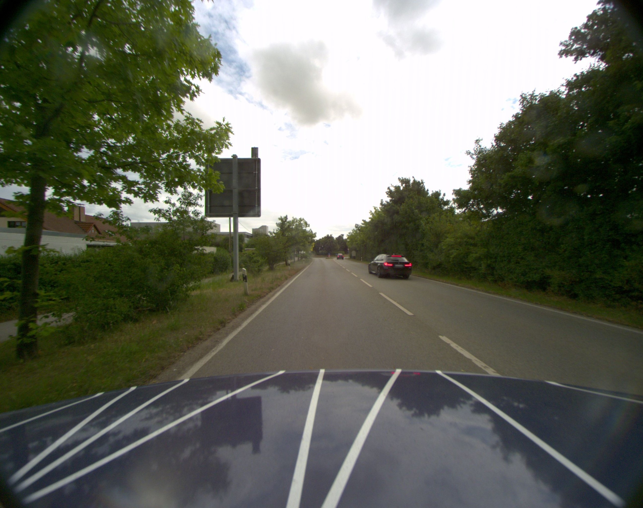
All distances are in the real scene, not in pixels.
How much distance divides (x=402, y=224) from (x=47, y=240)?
67.7 ft

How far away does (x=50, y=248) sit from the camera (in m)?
8.40

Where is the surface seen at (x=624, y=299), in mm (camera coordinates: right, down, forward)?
(8338, 1180, 6247)

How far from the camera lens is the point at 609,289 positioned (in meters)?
6.41

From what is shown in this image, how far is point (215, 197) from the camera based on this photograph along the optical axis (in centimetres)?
555

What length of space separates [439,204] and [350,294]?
16.7m

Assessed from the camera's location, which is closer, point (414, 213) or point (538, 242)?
point (538, 242)

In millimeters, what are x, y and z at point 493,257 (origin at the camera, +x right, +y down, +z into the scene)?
(7925, 61, 10476)

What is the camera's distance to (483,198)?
9593 millimetres

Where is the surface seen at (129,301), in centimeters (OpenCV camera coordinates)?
(-437, 102, 511)

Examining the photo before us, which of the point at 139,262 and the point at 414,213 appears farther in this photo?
the point at 414,213

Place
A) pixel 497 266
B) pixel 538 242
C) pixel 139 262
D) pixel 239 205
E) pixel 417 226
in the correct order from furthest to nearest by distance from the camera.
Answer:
pixel 417 226 > pixel 239 205 > pixel 497 266 > pixel 538 242 > pixel 139 262

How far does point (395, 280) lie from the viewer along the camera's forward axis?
12093 millimetres

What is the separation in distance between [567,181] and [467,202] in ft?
12.7

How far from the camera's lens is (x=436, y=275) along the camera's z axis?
14.2 metres

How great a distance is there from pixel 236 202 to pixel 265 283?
5.50 m

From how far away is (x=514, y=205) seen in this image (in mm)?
9056

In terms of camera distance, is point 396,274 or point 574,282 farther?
point 396,274

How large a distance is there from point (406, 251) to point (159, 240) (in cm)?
1920

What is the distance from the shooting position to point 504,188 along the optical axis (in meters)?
8.24

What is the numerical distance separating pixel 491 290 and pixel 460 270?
4.18m

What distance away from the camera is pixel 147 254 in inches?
224

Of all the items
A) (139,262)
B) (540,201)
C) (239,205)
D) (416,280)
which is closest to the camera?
(139,262)
